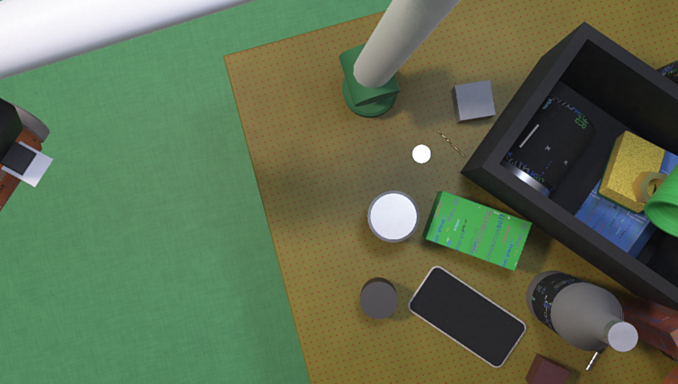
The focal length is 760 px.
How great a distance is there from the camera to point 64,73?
191.2 cm

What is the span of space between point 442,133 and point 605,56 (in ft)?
0.90

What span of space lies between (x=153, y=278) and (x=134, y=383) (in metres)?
0.27

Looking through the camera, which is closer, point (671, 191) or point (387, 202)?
point (671, 191)

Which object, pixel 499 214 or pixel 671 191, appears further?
pixel 499 214

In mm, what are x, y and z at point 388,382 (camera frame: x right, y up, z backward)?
(71, -272, -1084)

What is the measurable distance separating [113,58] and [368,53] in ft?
4.18

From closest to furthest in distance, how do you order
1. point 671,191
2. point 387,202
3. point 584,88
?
point 671,191
point 387,202
point 584,88

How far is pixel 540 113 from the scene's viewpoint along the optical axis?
1001 millimetres

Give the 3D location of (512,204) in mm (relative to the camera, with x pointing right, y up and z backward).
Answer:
(232, -17, -1018)

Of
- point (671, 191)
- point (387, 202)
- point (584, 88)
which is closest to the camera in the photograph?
point (671, 191)

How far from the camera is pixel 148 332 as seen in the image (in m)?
1.90

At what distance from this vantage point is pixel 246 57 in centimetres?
109.5

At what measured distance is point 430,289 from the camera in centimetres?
107.4

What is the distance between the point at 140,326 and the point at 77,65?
2.205 ft

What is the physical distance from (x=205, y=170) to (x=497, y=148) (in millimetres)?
1155

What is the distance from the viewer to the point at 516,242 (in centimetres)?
99.8

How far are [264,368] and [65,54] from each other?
151.2 centimetres

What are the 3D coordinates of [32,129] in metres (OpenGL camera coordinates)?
(-0.297, 0.061, -0.738)

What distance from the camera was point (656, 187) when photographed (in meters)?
1.00

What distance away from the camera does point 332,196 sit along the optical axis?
3.572 feet

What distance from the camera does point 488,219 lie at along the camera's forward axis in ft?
3.28
